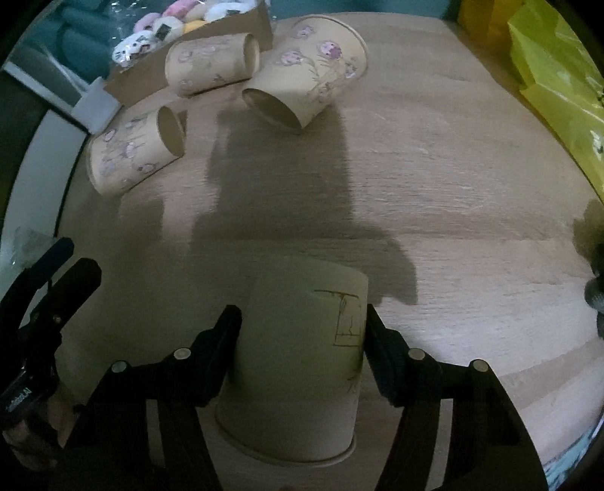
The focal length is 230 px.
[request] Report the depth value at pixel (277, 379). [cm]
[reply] Approximately 7.3 centimetres.
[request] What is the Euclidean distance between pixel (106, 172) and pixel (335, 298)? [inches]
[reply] Somewhere around 8.3 inches.
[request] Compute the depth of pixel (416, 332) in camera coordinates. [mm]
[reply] Its depth is about 118 millimetres.
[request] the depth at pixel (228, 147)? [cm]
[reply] It's about 17.5 centimetres away.
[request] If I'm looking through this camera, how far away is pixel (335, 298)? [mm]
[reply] Maybe 84 millimetres.
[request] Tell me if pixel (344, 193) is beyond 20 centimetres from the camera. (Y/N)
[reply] N
